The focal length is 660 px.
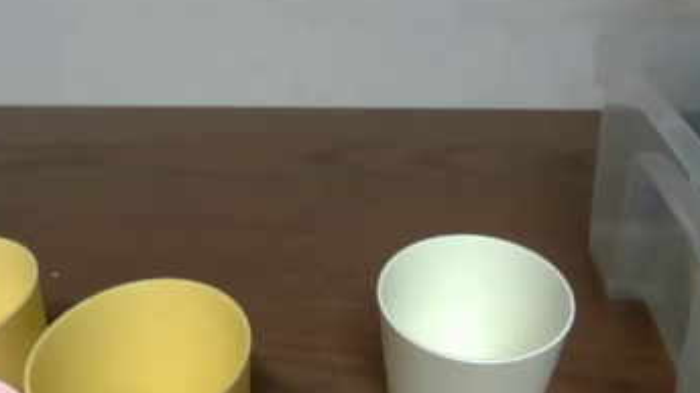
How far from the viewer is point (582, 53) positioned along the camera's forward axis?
0.583 metres

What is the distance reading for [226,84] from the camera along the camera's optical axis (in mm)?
618

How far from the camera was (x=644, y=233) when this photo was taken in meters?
0.342

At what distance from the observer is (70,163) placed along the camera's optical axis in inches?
20.90

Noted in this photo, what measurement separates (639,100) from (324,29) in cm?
33.3

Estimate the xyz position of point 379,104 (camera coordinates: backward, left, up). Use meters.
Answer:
(-0.620, -0.028, 0.085)

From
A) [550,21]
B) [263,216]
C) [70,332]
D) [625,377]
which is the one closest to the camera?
[70,332]

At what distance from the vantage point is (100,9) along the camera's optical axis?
0.588 metres

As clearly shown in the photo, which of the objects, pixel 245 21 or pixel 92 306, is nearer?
pixel 92 306

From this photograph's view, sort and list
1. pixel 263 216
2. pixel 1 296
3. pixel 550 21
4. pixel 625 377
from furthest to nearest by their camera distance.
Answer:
pixel 550 21 → pixel 263 216 → pixel 625 377 → pixel 1 296

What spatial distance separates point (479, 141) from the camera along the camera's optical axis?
1.826 feet

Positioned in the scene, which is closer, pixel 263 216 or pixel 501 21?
pixel 263 216

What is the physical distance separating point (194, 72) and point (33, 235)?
230 millimetres

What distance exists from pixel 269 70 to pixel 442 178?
20.4cm

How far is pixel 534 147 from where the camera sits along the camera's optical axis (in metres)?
0.548

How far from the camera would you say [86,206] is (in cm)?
47.4

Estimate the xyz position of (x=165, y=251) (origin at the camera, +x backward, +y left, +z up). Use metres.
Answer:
(-0.425, 0.117, -0.035)

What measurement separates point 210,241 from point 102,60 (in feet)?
0.895

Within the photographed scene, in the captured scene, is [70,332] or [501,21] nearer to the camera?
[70,332]

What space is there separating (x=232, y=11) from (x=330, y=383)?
373mm

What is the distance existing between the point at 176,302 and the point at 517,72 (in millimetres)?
429

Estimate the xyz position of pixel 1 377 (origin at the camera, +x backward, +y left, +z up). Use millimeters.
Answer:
(-253, 133, -69)

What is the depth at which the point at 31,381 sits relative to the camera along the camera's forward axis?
0.718 feet
